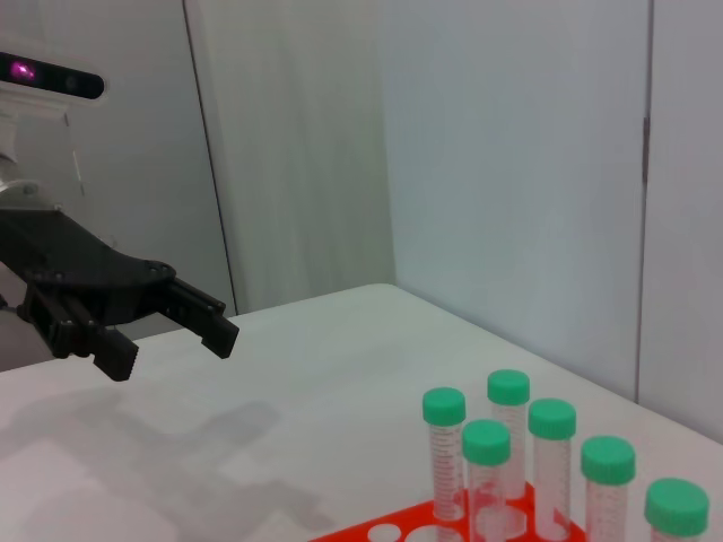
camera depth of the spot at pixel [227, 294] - 2.09 metres
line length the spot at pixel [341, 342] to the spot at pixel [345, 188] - 0.53 metres
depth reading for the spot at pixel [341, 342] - 0.77 metres
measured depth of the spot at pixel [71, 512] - 0.50 metres
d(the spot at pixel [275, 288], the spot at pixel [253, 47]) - 0.60 metres
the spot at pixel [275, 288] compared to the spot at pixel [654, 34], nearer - the spot at pixel [654, 34]
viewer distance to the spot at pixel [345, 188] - 1.25 metres
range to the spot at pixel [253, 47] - 1.49 metres
